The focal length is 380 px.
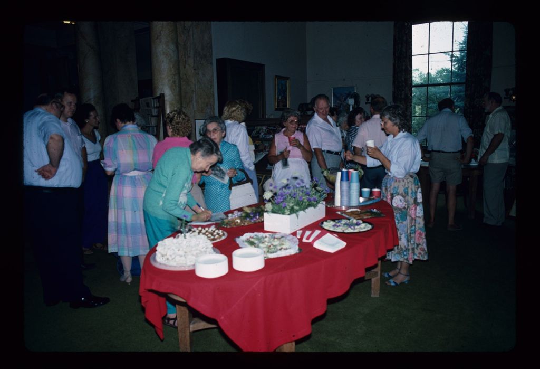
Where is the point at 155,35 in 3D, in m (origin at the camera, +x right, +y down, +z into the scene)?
(-1.81, -2.37, 5.98)

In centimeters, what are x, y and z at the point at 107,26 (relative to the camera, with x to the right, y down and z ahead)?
(-325, -315, 754)

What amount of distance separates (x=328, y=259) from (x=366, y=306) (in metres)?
1.43

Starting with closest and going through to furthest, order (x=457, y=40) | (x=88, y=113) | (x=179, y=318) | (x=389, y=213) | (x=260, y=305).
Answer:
(x=260, y=305), (x=179, y=318), (x=389, y=213), (x=88, y=113), (x=457, y=40)

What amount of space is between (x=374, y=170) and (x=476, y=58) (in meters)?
6.93

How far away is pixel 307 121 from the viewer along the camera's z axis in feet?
24.3

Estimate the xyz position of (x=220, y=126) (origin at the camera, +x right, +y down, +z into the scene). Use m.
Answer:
(-0.46, -0.54, 3.49)

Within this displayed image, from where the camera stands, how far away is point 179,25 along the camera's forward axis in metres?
6.88

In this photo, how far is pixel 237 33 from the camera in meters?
8.40

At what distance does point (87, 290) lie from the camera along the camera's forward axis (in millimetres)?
3494

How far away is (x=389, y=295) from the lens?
356 cm

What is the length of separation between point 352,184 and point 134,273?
2505 mm

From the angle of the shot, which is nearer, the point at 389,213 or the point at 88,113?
the point at 389,213

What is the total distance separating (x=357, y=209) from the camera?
3172mm

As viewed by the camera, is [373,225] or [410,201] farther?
[410,201]

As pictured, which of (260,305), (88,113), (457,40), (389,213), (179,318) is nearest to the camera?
(260,305)

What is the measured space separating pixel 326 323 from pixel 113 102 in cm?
645

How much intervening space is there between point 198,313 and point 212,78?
5.72 m

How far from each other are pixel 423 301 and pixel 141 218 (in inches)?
110

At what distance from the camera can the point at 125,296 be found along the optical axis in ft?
12.1

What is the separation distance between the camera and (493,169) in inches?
221

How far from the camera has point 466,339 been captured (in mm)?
2816

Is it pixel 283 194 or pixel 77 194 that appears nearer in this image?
pixel 283 194
